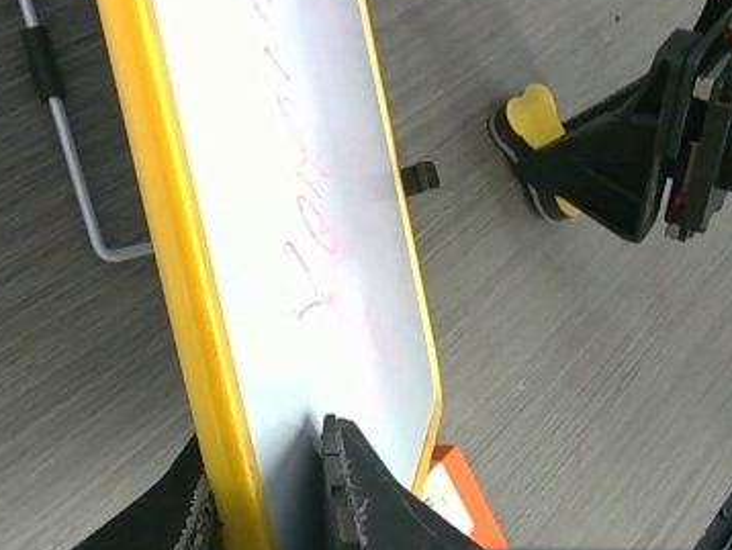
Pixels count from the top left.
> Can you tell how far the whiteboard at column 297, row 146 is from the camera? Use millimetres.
Maybe 172 mm.
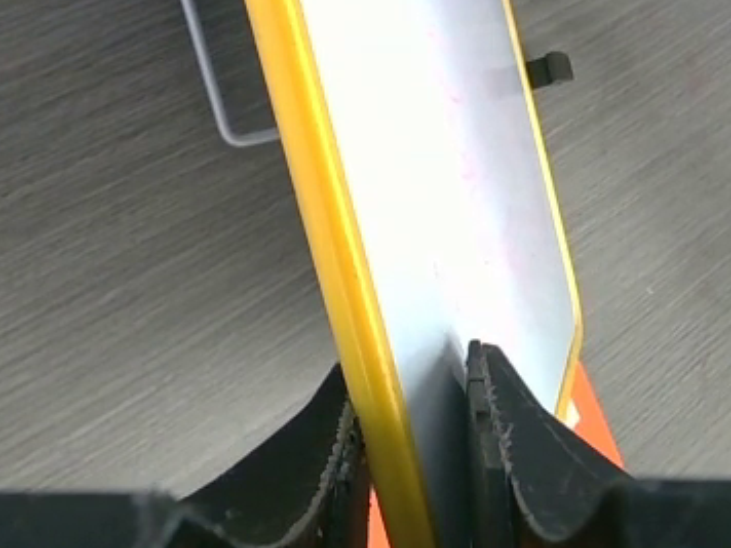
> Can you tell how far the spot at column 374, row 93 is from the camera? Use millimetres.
Maybe 128 mm.
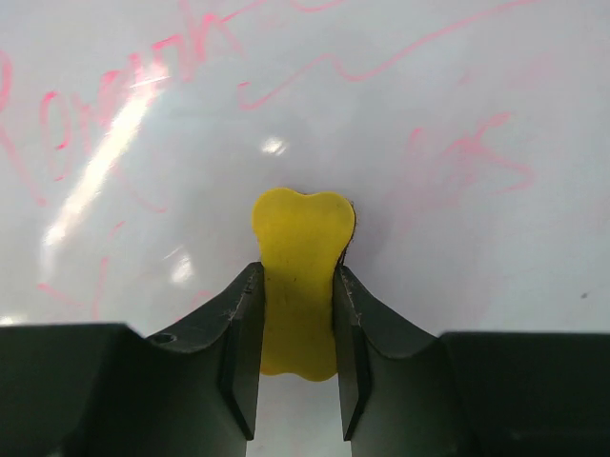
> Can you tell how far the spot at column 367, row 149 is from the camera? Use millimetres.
Maybe 155 mm.
